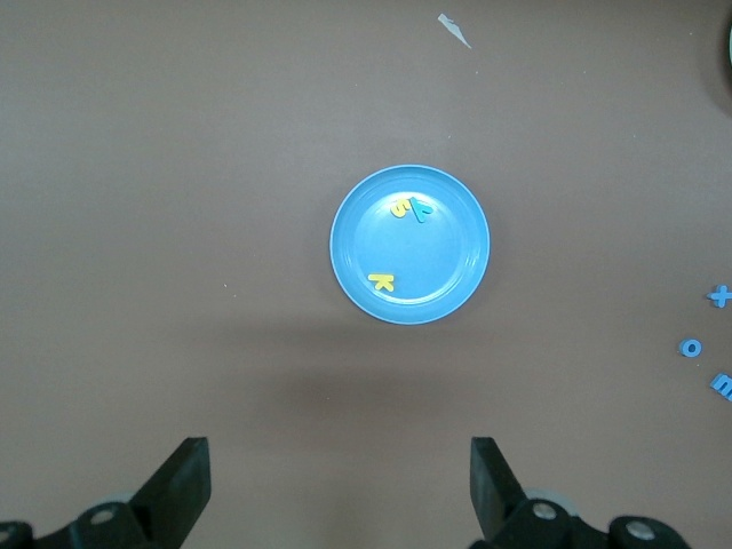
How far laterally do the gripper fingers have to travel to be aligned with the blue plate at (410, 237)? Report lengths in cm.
Maybe 6.1 centimetres to the right.
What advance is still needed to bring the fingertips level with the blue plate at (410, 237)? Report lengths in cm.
I'd say 41.0 centimetres.
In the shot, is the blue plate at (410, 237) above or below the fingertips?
In the shot, the blue plate at (410, 237) is above the fingertips.
